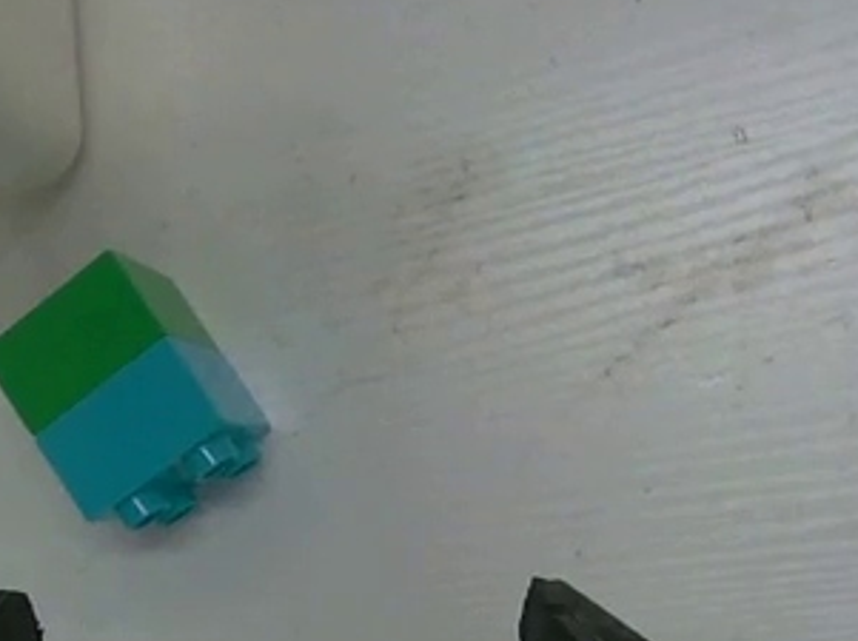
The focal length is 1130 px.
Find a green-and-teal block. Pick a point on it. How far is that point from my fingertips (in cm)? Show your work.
Where the fingertips would meet: at (276, 609), depth ≈ 14.9 cm
Green-and-teal block: at (126, 423), depth ≈ 20.1 cm
Ahead = object depth - fingertip depth = 20.1 - 14.9 = 5.2 cm
Right of the fingertips ≈ -2.8 cm
Down from the fingertips ≈ -2.6 cm
Distance = sqrt(ahead^2 + right^2 + down^2) = sqrt(5.2^2 + (-2.8)^2 + (-2.6)^2) = 6.5 cm
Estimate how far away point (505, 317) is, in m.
0.22
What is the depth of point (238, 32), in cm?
22.8
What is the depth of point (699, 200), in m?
0.21
